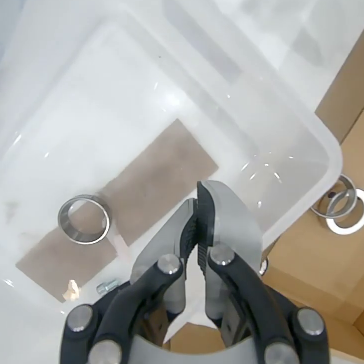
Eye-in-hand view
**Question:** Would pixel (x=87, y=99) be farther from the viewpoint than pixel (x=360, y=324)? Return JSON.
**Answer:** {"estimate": false}

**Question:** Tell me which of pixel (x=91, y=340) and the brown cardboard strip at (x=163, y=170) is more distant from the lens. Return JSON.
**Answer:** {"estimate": "brown cardboard strip at (x=163, y=170)"}

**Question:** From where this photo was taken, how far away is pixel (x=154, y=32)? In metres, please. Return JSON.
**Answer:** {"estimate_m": 0.20}

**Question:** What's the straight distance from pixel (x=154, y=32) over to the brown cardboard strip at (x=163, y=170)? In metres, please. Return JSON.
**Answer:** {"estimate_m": 0.12}

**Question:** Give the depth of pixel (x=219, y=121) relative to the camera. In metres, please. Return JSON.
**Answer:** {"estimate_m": 0.22}

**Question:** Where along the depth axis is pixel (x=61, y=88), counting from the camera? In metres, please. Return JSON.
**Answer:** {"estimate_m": 0.21}

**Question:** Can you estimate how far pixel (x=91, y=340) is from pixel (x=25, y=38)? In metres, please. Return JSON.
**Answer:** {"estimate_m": 0.23}

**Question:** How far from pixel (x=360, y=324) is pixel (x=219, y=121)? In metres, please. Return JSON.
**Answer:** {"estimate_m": 0.30}

